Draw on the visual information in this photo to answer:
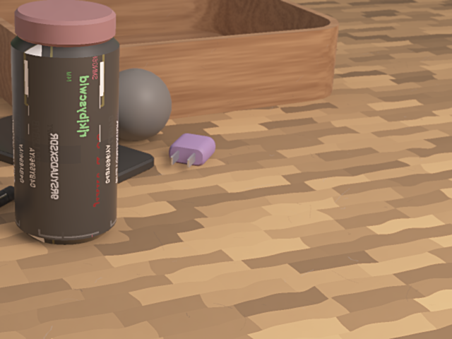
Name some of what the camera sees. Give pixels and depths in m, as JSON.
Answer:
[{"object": "jar", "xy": [65, 120], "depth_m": 0.571}, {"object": "ball", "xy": [142, 104], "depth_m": 0.749}]

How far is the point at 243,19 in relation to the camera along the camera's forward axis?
1.058m

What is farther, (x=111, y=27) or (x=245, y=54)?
(x=245, y=54)

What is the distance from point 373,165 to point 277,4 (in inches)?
11.51

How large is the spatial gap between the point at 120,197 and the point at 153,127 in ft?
0.323

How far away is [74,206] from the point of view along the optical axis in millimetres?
592

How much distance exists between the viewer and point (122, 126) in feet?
2.478

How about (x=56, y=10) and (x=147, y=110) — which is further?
(x=147, y=110)

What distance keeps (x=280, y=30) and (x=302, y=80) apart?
0.402ft

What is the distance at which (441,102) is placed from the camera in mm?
923

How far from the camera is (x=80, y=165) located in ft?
1.916

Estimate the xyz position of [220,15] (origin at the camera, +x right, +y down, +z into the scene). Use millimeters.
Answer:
(-6, -170, 1096)

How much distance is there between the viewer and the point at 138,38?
1.067 metres

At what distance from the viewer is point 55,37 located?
0.555 meters

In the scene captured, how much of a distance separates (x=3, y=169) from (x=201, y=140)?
14.7cm

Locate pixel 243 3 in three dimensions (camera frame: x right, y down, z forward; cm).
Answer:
(1.8, -17.6, 105.3)

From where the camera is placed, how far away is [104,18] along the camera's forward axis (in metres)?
0.567

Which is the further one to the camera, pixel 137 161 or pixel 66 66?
pixel 137 161
